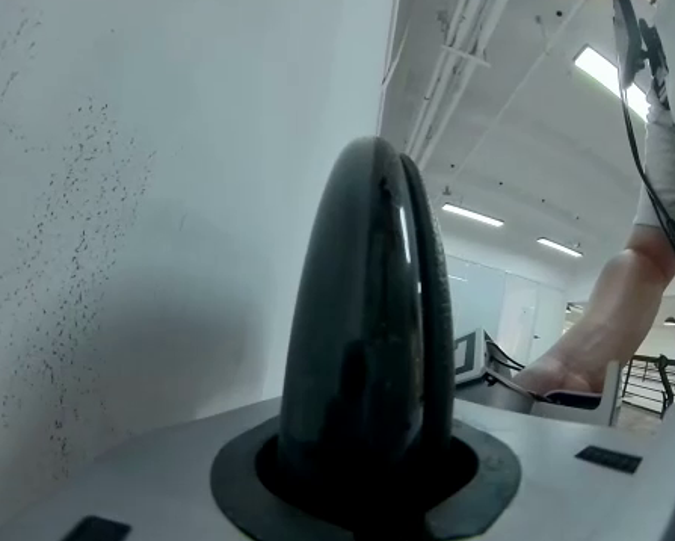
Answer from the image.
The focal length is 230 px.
The image puts point [429, 71] at a depth of 2.1 m.
The image puts point [283, 130] at a depth of 0.3 m.
The image puts point [490, 163] at a depth of 3.2 m.
The image puts point [453, 82] at a depth of 1.4 m.
The image puts point [553, 219] at a depth of 3.6 m.
The image puts point [248, 115] at a depth of 0.2 m.
The Euclidean distance from point [438, 346] to point [453, 82] measures 2.2 m.
